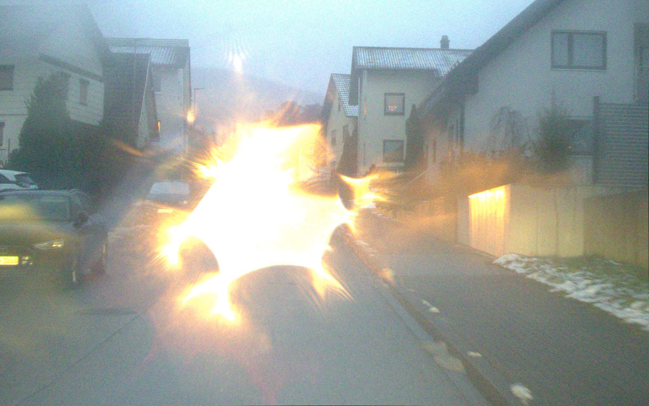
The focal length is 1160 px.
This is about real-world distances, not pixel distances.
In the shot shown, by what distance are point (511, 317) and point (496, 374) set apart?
385 cm

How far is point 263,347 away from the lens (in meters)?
10.6

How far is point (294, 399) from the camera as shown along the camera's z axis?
7962mm

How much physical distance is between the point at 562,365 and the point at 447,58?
204ft

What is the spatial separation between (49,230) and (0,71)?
116 ft

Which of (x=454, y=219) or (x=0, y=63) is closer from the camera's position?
(x=454, y=219)

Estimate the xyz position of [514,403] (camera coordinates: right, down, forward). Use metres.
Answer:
(1.28, 1.35, 7.69)

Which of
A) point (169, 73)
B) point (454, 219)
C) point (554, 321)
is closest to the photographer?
point (554, 321)

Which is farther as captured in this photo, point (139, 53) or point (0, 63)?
point (139, 53)

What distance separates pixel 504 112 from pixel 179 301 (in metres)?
24.6

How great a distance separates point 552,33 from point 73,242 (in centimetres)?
2489

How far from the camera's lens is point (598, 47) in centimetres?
3816

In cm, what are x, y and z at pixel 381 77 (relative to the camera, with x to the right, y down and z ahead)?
(353, -715, 6882)

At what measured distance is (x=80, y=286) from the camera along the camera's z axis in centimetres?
1602

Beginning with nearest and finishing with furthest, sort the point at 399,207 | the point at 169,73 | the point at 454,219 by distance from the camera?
the point at 454,219 < the point at 399,207 < the point at 169,73

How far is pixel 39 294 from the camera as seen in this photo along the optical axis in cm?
1569

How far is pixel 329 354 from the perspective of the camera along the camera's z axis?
10.1m

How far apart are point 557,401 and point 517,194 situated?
43.9 feet

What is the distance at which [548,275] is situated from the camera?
1688 cm

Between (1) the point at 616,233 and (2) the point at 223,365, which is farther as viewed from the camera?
(1) the point at 616,233

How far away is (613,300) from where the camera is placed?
44.1ft

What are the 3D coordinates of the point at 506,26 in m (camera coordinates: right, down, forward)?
(5.95, -5.52, 37.37)

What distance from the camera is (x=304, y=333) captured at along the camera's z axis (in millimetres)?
11718
